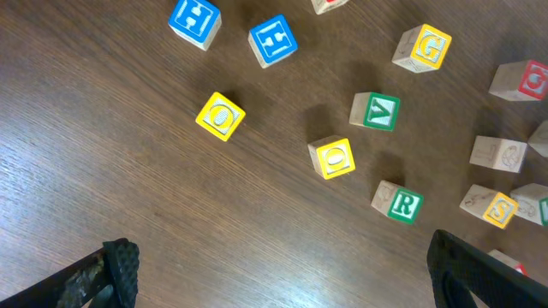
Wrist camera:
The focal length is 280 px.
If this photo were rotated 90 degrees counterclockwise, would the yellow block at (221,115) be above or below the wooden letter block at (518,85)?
below
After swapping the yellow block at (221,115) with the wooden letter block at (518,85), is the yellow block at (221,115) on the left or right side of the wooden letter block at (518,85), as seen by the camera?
right
